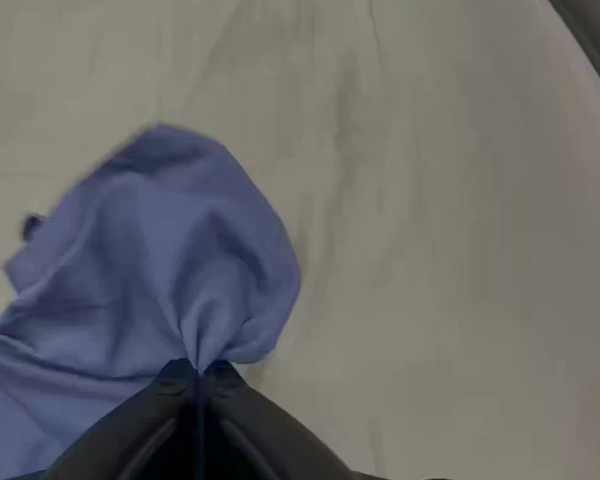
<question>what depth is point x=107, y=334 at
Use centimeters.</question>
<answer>15.4 centimeters</answer>
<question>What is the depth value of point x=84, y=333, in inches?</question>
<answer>5.9 inches</answer>
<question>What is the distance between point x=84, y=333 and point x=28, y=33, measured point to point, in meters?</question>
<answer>0.229 meters</answer>
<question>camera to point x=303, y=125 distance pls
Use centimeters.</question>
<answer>20.0 centimeters</answer>
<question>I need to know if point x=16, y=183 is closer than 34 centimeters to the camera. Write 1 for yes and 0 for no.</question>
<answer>1</answer>
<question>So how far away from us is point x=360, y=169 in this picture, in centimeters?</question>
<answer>20.0 centimeters</answer>
